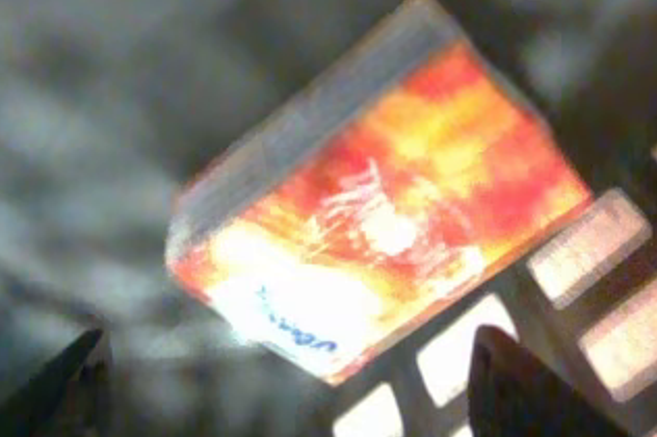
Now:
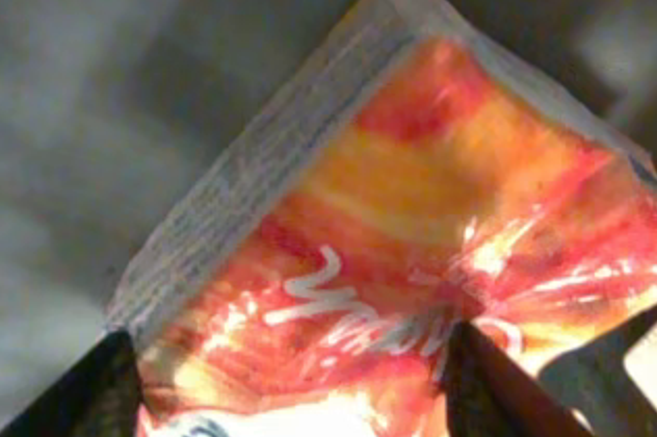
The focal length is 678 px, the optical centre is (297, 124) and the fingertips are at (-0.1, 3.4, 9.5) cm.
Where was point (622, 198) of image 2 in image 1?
[543, 150]
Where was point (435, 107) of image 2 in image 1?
[449, 79]
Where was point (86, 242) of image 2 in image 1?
[180, 136]
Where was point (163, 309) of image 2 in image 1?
[243, 194]
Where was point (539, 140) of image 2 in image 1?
[502, 108]
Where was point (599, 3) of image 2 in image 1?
[547, 23]
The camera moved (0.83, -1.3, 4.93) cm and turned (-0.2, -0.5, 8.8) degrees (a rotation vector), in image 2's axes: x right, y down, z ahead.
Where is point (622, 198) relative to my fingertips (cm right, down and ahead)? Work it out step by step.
In image 1: (543, 150)
Lens distortion: small
Corrected for the turn = (543, 150) rotated by (0.2, 0.5, -8.8) degrees = (551, 109)
Shift in y = 109 - 198 = -89 px
Pixels from centre = 109 - 124 = -15 px
Depth = (focal length × move down - pixels from centre × move ahead) / shift = (678 × (-1.3) - (-15) × 4.93) / (-89) = (-881.4 - (-73.95)) / (-89) = -807.45 / (-89) = 9.1 cm
Right of the camera = (x - centre x) × depth / focal length = (622 - 297) × 9.1 / 678 = 4.4 cm
Down from the camera = (y - centre y) × depth / focal length = (198 - 124) × 9.1 / 678 = 1.0 cm
From the fingertips = (right, down, depth) - fingertips = (4.4, 1.0, 9.1) - (-0.1, 3.4, 9.5) = (4.5, -2.4, -0.4) cm
Is that point where the fingertips would close? no
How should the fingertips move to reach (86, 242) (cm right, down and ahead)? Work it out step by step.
In image 1: (180, 136)
Lens distortion: small
Corrected for the turn = (180, 136) rotated by (0.2, 0.5, -8.8) degrees = (189, 151)
Shift in x = 189 - 86 = 103 px
Pixels from centre = 189 - 297 = -108 px
Depth = (focal length × move right - pixels from centre × move ahead) / shift = (678 × 0.83 - (-108) × 4.93) / 103 = (562.74 - (-532.44)) / 103 = 1095.18 / 103 = 10.6 cm
Right of the camera = (x - centre x) × depth / focal length = (86 - 297) × 10.6 / 678 = -3.3 cm
Down from the camera = (y - centre y) × depth / focal length = (242 - 124) × 10.6 / 678 = 1.8 cm
From the fingertips = (right, down, depth) - fingertips = (-3.3, 1.8, 10.6) - (-0.1, 3.4, 9.5) = (-3.2, -1.6, 1.1) cm
Is that point where the fingertips would close? no
